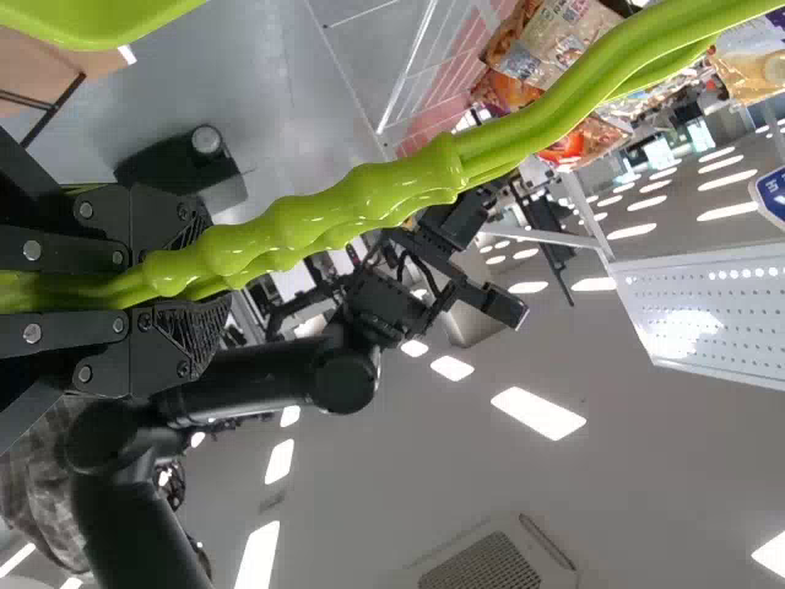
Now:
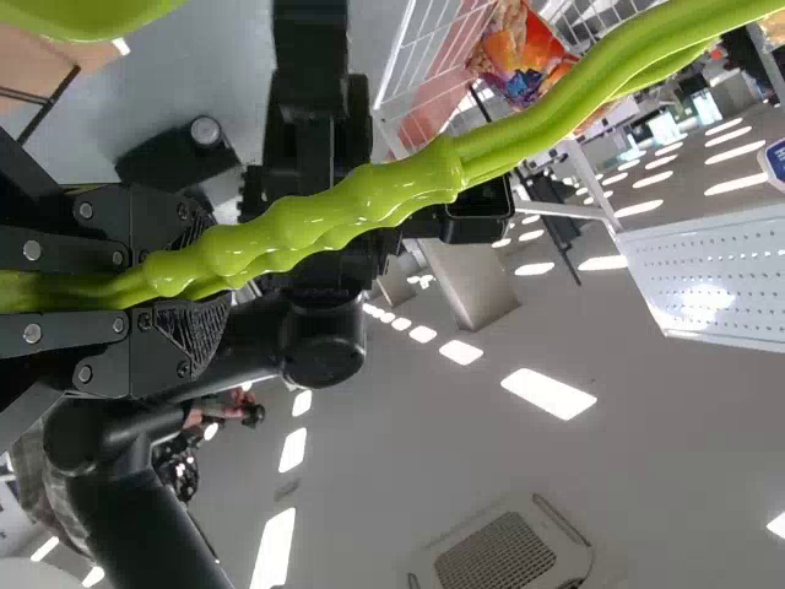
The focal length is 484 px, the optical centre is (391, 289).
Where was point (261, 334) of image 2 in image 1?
moved
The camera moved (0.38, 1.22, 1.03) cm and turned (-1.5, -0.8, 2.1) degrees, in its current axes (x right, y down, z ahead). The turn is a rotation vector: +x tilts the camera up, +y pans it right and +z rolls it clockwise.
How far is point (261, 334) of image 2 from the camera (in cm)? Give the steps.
Same point in image 1: it moved, so can't triangulate
Depth by eye ~ 40.3 cm
